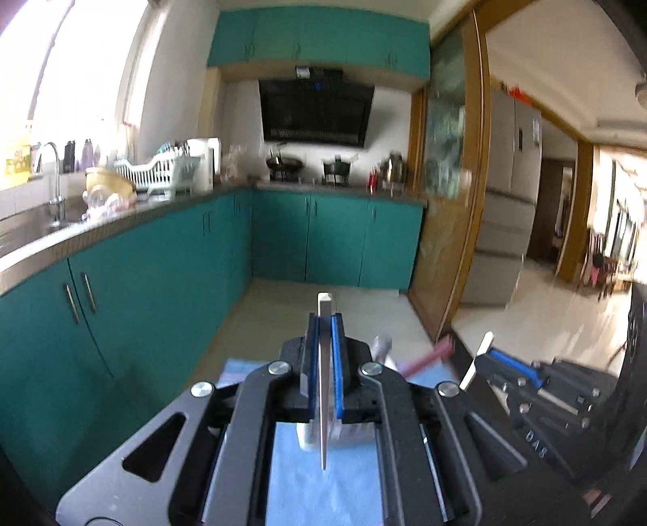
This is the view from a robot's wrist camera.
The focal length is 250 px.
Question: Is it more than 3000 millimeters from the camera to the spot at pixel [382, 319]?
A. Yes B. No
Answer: B. No

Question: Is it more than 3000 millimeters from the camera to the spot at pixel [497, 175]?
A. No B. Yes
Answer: A. No

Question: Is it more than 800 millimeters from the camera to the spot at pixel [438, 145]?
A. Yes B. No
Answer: A. Yes

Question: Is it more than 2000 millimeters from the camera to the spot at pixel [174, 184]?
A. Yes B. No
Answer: B. No

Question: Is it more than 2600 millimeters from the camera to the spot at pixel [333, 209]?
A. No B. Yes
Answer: A. No

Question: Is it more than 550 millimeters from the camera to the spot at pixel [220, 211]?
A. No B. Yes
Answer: B. Yes

